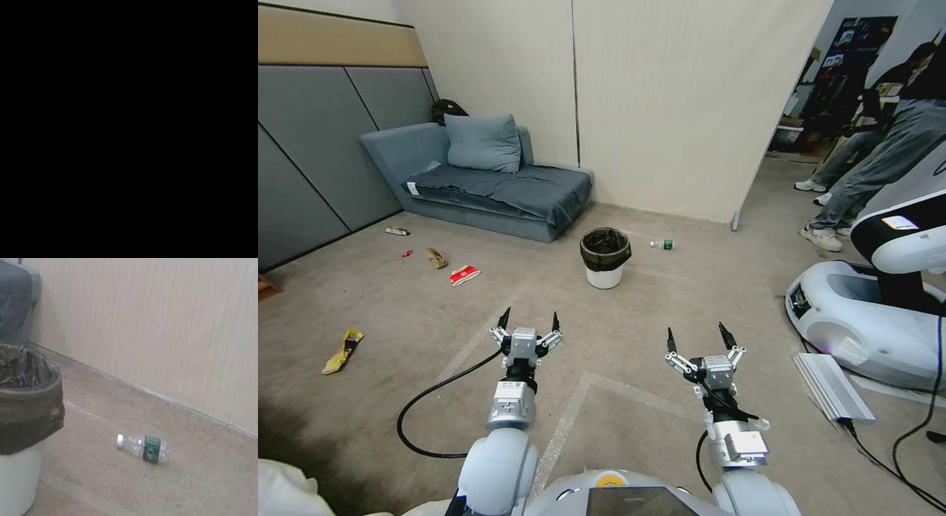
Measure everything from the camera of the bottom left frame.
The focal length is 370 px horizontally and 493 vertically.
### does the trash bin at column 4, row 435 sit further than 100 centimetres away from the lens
No

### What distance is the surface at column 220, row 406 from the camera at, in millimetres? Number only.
1757

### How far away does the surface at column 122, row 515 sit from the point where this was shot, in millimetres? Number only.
991

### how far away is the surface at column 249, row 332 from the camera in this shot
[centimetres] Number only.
165.1

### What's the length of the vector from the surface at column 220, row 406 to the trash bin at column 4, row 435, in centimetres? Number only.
119.9

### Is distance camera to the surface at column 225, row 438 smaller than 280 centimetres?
Yes

